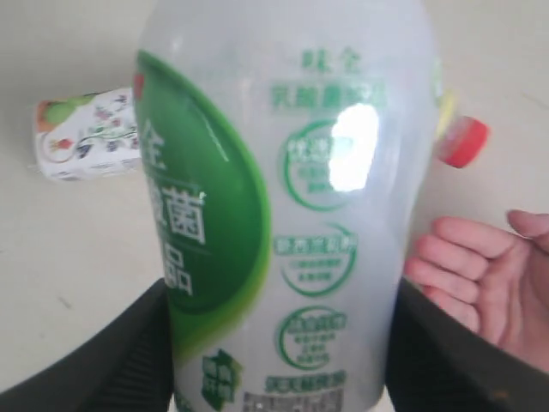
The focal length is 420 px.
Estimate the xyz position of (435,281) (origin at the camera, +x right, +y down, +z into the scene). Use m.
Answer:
(0.111, 0.063, 0.291)

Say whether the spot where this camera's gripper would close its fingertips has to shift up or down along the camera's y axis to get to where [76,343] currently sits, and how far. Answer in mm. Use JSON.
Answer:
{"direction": "down", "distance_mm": 100}

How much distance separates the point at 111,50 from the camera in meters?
0.39

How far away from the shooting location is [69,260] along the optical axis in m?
0.37

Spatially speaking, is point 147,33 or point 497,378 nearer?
point 497,378

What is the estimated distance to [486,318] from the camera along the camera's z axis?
295 mm

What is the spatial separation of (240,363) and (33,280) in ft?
1.17

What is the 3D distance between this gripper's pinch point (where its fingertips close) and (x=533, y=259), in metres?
0.24

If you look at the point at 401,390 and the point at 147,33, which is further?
the point at 147,33

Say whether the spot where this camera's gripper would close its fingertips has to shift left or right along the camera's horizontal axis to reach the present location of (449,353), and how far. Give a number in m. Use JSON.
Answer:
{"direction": "right", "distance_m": 0.030}

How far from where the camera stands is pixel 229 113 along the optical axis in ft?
0.22

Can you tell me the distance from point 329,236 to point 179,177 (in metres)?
0.03

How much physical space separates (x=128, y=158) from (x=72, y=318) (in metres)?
0.16

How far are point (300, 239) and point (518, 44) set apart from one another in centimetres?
40.3

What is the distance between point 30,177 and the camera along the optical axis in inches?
14.95

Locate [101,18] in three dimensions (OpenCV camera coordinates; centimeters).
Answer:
(-15.6, -15.6, 39.0)

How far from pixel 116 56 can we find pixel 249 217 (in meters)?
0.37

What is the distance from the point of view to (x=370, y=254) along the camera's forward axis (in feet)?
0.26

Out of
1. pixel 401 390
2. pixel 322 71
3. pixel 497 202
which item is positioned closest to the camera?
pixel 322 71

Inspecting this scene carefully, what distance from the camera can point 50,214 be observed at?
0.38 meters

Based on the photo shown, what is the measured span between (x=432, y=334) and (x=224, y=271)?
4.3 cm

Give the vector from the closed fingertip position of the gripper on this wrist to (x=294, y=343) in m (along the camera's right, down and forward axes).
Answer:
(0.003, -0.004, -0.039)

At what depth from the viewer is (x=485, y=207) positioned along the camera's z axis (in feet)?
1.23

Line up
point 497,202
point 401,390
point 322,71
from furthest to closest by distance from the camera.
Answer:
point 497,202
point 401,390
point 322,71

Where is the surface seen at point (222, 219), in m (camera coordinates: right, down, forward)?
(-0.009, 0.005, 0.074)

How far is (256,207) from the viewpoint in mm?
72
